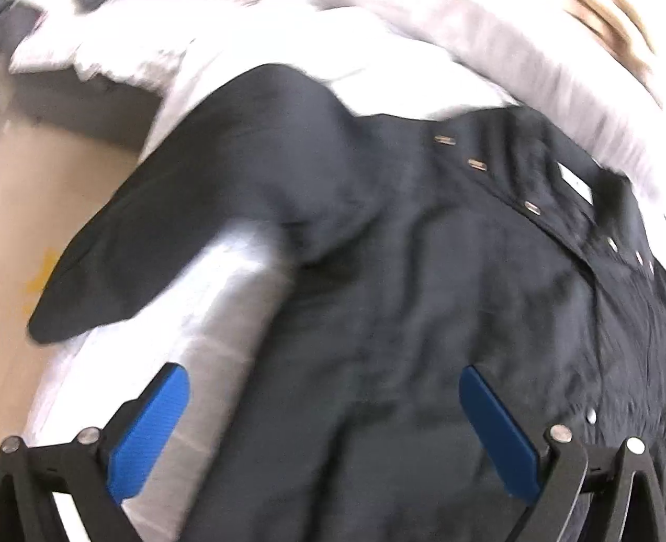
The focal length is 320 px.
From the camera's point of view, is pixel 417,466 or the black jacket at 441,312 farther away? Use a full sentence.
Of the black jacket at 441,312 and pixel 417,466, the camera is farther from the black jacket at 441,312.
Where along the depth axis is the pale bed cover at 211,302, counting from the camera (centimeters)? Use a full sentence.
Relative to the camera, the pale bed cover at 211,302 sits at a depth of 21.3 cm.
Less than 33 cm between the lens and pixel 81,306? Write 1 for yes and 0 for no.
1
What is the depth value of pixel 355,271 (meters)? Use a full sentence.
The camera sees pixel 355,271 at a depth of 0.216 m.
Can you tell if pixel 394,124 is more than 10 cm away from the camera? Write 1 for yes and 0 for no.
1
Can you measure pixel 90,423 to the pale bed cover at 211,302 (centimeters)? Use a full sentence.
Measured in 3D, the distance from pixel 90,423 to the pale bed cover at 211,302 is 12.6 cm.
